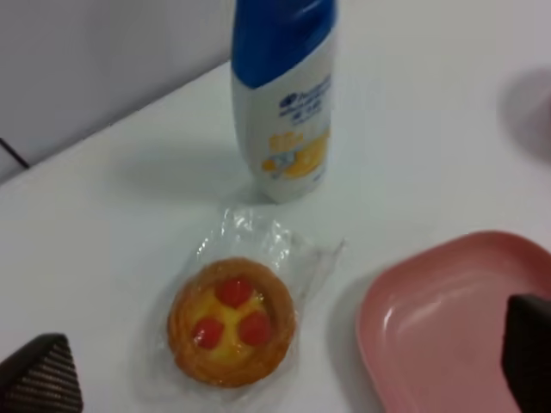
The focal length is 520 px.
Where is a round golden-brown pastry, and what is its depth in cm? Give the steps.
Pixel: (232, 318)
Edges: (210, 384), (254, 261)
Apparent size = sqrt((254 - 210)^2 + (384 - 261)^2) = 131 px
Real size ≈ 6.9 cm
Distance from the camera = focal length * real size / apparent size = 520 * 6.9 / 131 = 27.4 cm
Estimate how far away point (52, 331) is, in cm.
31.8
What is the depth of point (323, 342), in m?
0.302
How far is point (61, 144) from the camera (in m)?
0.385
